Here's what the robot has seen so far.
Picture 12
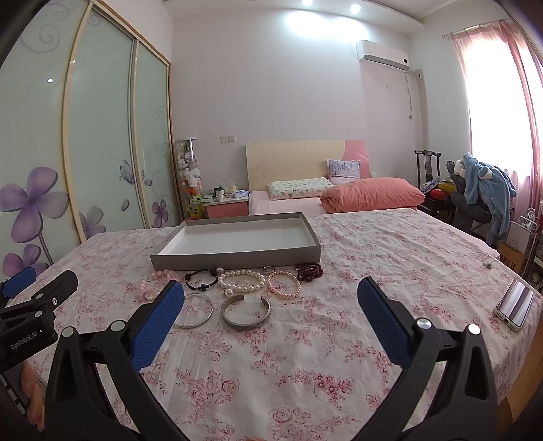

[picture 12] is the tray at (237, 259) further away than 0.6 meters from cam no
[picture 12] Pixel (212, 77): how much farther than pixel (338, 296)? 1.73 meters
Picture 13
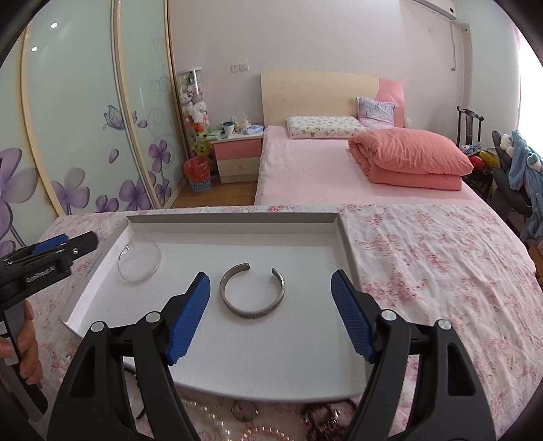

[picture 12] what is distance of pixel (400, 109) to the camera 2.25 meters
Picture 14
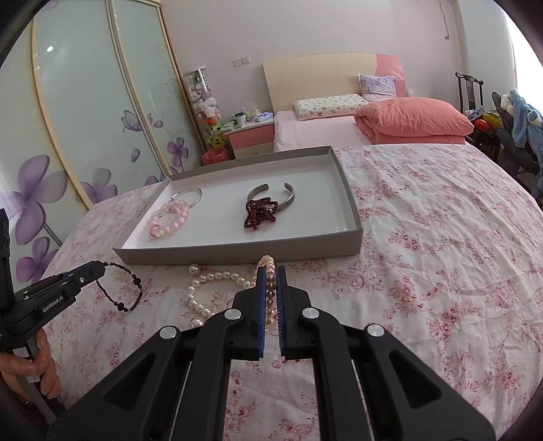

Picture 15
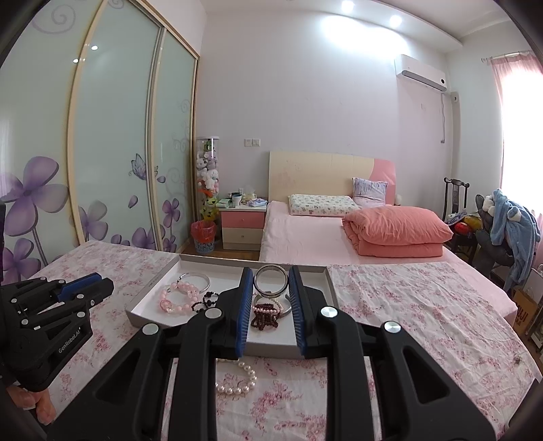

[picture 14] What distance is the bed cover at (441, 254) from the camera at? 0.16 meters
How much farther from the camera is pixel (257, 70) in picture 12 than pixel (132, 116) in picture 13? 0.88 meters
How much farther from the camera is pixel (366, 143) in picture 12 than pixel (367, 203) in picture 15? 0.40 meters
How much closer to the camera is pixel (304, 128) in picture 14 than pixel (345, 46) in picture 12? 0.50 meters
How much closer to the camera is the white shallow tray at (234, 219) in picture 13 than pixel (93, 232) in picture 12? 0.65 meters
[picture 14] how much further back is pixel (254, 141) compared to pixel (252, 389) 1.77 meters
